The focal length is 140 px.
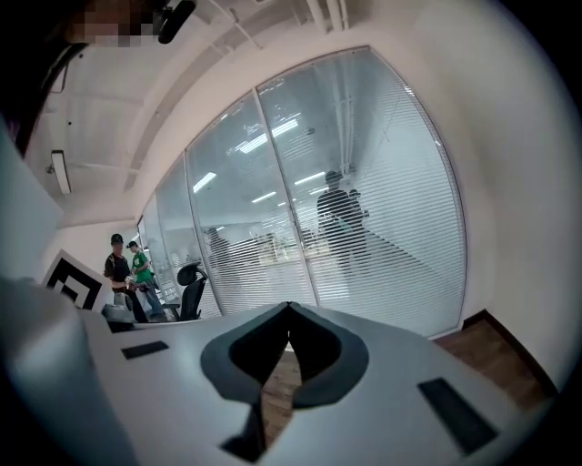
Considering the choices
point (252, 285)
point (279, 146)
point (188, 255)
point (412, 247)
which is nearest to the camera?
point (412, 247)

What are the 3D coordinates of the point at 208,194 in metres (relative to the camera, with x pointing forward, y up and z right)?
(1.157, 0.366, -0.778)

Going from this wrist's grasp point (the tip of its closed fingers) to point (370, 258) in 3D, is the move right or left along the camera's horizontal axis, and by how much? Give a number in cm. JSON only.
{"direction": "right", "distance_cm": 47.2}

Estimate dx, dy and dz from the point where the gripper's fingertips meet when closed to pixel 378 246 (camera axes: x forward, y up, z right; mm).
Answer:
(607, -22, 511)

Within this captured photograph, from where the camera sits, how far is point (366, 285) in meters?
0.754

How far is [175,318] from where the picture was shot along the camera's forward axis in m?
1.082

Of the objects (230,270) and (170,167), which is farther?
(170,167)

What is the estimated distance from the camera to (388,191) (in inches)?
26.14

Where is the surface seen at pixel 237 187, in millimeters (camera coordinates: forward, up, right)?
(1021, 367, -425)

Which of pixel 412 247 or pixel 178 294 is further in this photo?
pixel 178 294

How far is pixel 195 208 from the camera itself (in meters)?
1.261

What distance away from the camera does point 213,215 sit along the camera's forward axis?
116.0cm

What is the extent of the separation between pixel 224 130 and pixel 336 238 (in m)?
1.341

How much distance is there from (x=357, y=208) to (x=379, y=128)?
0.525 m

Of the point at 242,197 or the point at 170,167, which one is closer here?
the point at 242,197

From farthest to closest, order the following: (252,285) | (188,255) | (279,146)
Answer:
(188,255)
(252,285)
(279,146)

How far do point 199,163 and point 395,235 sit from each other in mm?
1777

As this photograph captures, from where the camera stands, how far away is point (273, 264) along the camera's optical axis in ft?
3.209

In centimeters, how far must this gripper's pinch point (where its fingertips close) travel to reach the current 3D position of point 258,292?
108.1

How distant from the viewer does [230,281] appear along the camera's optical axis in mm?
1170

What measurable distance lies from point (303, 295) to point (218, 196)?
1.071 m

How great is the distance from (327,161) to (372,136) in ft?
1.040

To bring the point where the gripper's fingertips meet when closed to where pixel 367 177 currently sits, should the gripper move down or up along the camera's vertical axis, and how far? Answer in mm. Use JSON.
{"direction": "up", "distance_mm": 375}

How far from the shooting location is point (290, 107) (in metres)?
0.795

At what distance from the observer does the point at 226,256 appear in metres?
1.148

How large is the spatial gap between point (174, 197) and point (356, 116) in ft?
6.819

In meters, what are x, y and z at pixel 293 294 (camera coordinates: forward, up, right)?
(0.944, -0.443, 0.014)
